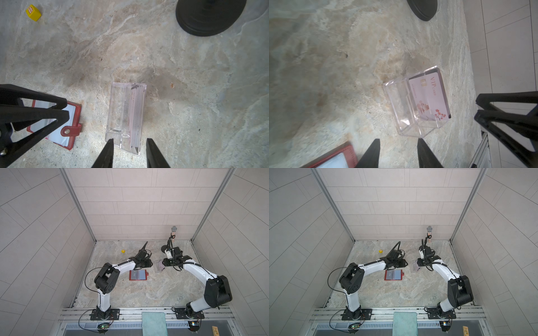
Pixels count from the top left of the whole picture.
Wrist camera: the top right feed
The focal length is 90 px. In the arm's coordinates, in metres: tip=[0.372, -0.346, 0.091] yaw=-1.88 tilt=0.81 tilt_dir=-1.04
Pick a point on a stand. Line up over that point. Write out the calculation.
Stand: at (400, 104)
Spot straight below the gripper: (371, 125)
Offset right in the picture ~ 0.058 m
Offset up in the picture ~ 0.030 m
Picture right, in the arm's axes = (cos(yaw), sin(yaw)) = (cos(-1.88), sin(-1.88)) = (-0.304, -0.953)
Picture up, in the arm's axes = (-sin(yaw), cos(yaw)) = (0.953, -0.304)
Move = offset right * picture right + offset up * picture up = 0.058 * (-0.304, -0.953) + 0.030 * (0.953, -0.304) = (0.011, -0.064) m
Goal = tip + move = (0.372, -0.346) + (0.011, -0.064) = (0.383, -0.410) m
Length of the move = sqrt(0.011**2 + (-0.064)**2) = 0.065 m
Lined up before the move (within 0.02 m)? 0.065 >= 0.02, so no
